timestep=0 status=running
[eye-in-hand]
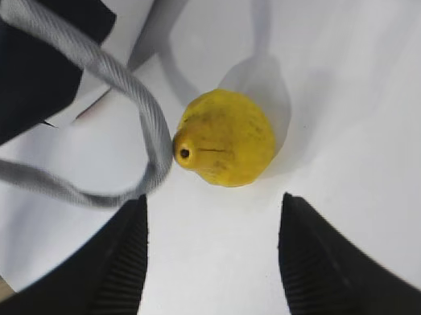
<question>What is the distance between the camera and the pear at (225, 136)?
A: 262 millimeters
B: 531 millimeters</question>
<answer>A</answer>
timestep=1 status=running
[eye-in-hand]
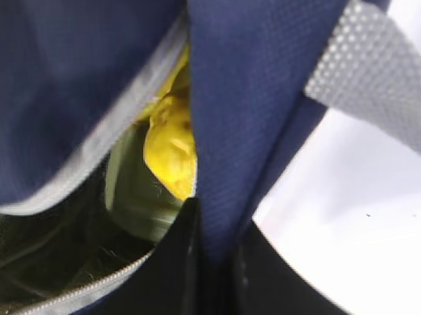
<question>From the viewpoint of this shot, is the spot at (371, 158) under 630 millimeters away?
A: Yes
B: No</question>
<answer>A</answer>
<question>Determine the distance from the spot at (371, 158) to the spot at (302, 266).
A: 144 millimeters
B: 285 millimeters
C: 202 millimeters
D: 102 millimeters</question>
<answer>D</answer>
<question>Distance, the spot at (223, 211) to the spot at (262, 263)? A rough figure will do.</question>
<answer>21 millimeters</answer>
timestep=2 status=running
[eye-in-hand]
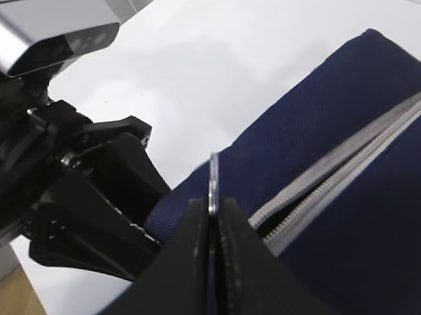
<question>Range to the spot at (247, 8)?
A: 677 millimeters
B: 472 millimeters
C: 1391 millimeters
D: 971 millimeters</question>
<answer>A</answer>
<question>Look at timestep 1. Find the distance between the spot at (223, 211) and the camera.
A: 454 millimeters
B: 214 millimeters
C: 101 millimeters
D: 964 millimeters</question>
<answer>C</answer>
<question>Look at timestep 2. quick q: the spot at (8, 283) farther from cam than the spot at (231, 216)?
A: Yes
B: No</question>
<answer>A</answer>
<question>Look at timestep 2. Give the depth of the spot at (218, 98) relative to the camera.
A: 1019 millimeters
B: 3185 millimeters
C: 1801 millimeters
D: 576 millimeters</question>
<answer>D</answer>
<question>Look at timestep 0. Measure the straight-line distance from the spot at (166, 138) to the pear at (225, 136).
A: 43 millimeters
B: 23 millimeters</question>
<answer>A</answer>
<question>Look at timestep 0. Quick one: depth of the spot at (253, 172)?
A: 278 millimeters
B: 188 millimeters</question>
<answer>A</answer>
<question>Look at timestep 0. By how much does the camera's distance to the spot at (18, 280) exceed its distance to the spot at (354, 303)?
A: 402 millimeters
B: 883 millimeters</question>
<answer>A</answer>
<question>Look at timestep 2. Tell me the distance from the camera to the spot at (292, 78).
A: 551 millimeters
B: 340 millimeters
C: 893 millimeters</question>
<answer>A</answer>
